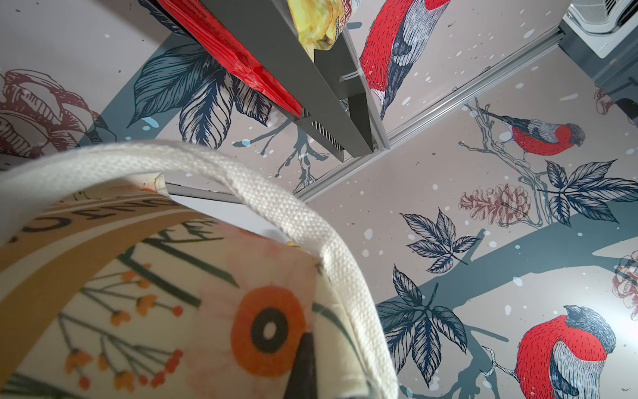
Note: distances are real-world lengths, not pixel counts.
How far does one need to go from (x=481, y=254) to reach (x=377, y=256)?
297 millimetres

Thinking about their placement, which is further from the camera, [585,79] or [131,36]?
[585,79]

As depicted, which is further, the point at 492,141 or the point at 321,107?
the point at 492,141

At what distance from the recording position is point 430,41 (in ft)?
1.791

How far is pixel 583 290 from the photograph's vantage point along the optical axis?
0.639 meters

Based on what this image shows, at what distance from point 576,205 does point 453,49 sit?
494 millimetres

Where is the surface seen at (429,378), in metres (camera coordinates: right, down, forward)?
(0.333, 0.507, 0.763)

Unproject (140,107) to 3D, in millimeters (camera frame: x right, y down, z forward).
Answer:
(-268, -129, 375)

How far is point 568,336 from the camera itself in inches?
25.36

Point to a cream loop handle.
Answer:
(308, 221)

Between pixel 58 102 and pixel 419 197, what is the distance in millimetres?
831

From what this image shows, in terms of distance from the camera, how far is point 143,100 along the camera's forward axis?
367 millimetres

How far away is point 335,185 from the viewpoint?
940 millimetres

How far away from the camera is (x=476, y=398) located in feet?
2.340

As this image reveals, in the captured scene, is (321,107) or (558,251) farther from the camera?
(558,251)

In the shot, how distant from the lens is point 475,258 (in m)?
0.737

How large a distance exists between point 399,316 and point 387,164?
468mm

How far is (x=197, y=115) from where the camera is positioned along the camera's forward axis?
43.9 cm
